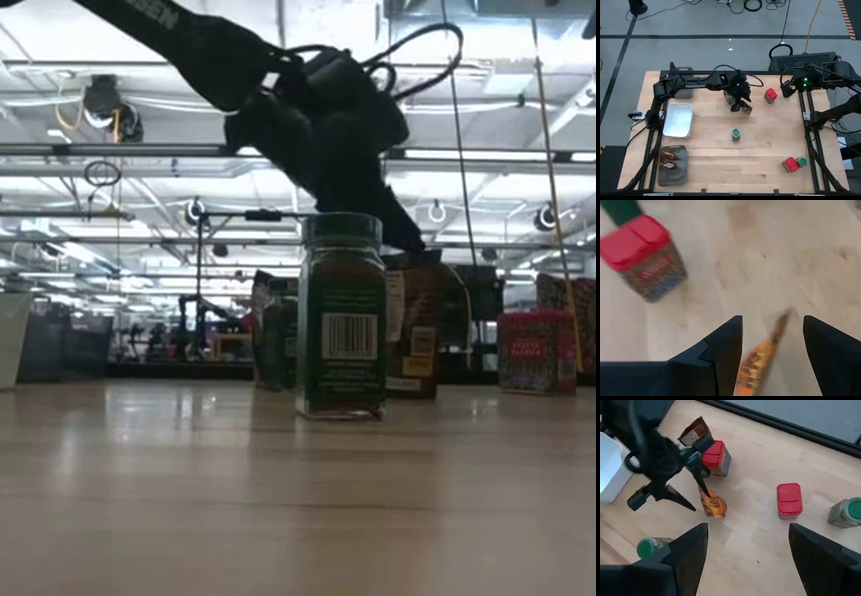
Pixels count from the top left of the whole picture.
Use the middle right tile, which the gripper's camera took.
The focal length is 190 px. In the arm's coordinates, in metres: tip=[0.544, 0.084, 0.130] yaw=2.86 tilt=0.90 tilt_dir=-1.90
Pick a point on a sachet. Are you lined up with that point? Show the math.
Sachet: at (758, 357)
Going straight down, the gripper lands at: (761, 366)
Offset right in the image ≈ -0.003 m
Offset up in the image ≈ 0.009 m
Image right, in the arm's axes = (cos(yaw), sin(yaw)) = (cos(2.86), sin(2.86)) = (-0.961, 0.278)
Image up, in the arm's axes = (-sin(yaw), cos(yaw)) = (-0.278, -0.961)
Move = offset right × image right + offset up × image up = -0.003 × (-0.961, 0.278) + 0.009 × (-0.278, -0.961) = (0.000, -0.009) m
Goal = tip + move = (0.544, 0.084) + (0.000, -0.009) = (0.544, 0.075) m
Length of the move = √(0.000² + (-0.009)²) = 0.009 m
Lined up (within 0.02 m)? 0.009 < 0.02, so yes
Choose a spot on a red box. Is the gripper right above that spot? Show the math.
Red box: at (642, 259)
Going straight down, the gripper lands at: (761, 366)
Offset right in the image ≈ -0.123 m
Offset up in the image ≈ 0.085 m
Image right, in the arm's axes = (cos(yaw), sin(yaw)) = (cos(2.86), sin(2.86)) = (-0.961, 0.278)
Image up, in the arm's axes = (-sin(yaw), cos(yaw)) = (-0.278, -0.961)
Move = offset right × image right + offset up × image up = -0.123 × (-0.961, 0.278) + 0.085 × (-0.278, -0.961) = (0.095, -0.116) m
Goal = tip + move = (0.544, 0.084) + (0.095, -0.116) = (0.639, -0.032) m
Length of the move = √(0.095² + (-0.116)²) = 0.150 m
Lined up (within 0.02 m)? 0.150 ≥ 0.02, so no
